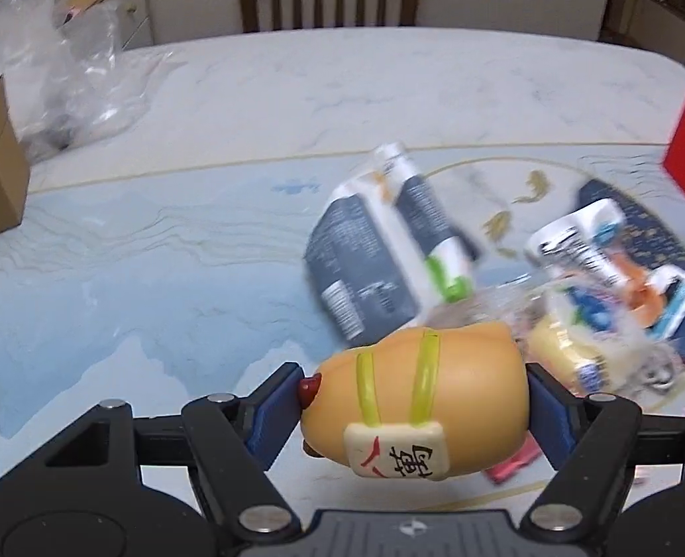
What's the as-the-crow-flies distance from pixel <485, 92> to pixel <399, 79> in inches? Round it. 4
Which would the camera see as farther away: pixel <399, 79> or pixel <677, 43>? pixel <677, 43>
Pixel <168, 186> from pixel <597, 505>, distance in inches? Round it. 15
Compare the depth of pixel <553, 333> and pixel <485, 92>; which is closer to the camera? pixel <553, 333>
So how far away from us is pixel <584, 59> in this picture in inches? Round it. 23
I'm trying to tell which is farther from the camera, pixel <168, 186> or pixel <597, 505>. pixel <168, 186>
